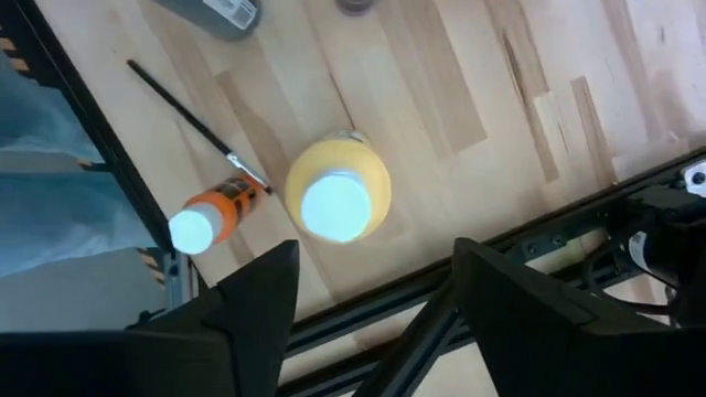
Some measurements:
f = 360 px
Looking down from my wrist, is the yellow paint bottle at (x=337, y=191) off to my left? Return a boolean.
True
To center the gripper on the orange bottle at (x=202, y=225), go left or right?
The answer is left.
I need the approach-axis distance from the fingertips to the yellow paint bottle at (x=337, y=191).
About 3.2 centimetres along the axis.
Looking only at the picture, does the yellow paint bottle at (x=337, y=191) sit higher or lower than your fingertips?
The yellow paint bottle at (x=337, y=191) is higher in the picture.
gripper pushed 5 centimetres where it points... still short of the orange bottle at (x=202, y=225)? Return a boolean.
True
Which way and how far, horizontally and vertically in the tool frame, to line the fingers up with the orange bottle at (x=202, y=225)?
It's 9.8 centimetres to the left and 3.4 centimetres down.
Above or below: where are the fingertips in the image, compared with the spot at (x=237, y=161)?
In the image, the fingertips are below the spot at (x=237, y=161).
